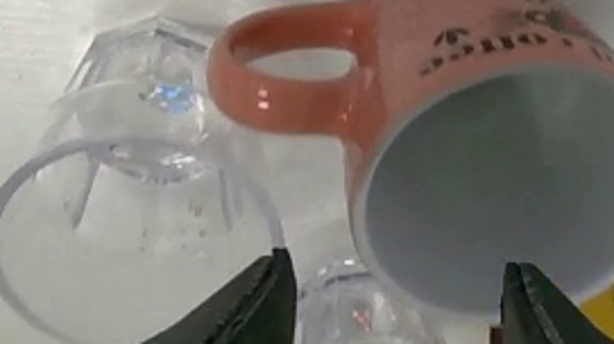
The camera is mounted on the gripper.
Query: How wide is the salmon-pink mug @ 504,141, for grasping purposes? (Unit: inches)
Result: Looks like 2.5 inches.
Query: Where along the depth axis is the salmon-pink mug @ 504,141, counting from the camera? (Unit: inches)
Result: 7.3 inches from the camera.
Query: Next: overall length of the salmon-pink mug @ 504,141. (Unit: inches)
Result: I make the salmon-pink mug @ 504,141 about 3.7 inches.
